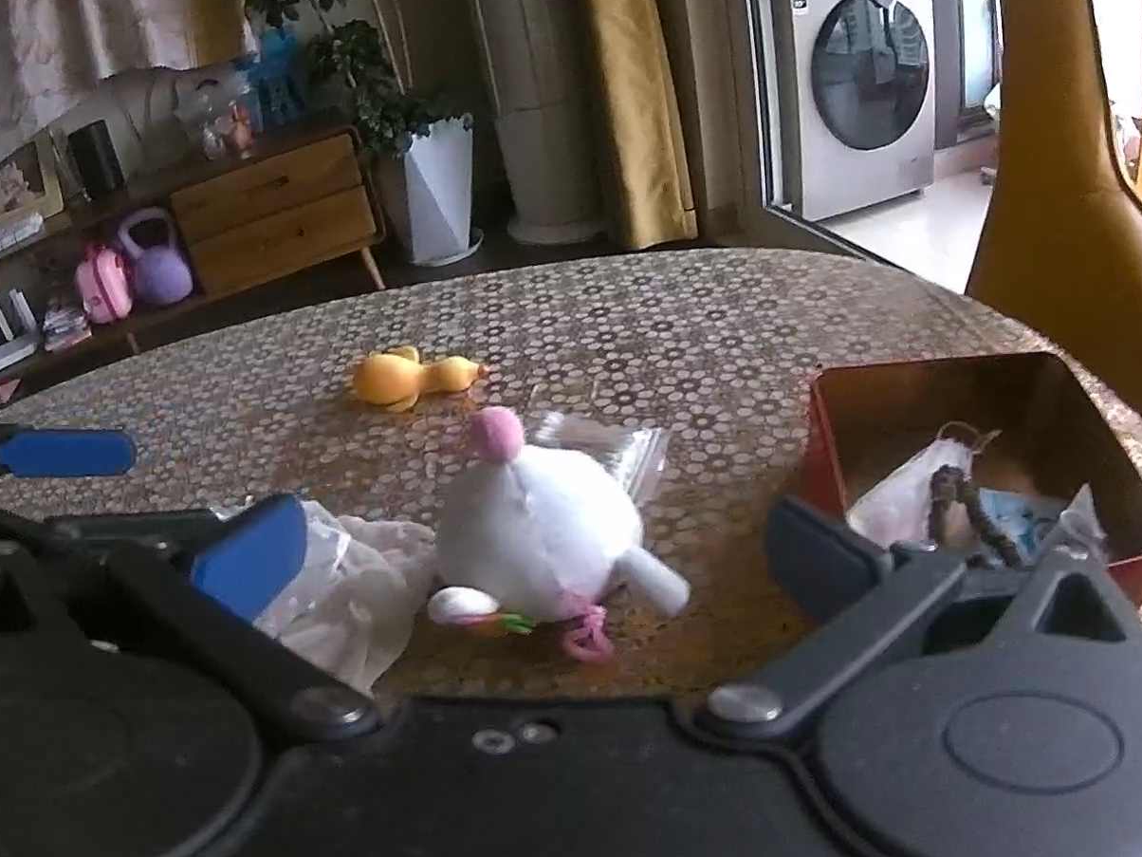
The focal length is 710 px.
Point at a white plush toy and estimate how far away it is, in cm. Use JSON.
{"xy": [542, 530], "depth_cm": 31.9}
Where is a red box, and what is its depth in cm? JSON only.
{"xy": [874, 416], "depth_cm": 40.4}
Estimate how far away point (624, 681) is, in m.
0.313
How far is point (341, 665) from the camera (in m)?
0.328
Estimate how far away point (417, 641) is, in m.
0.355
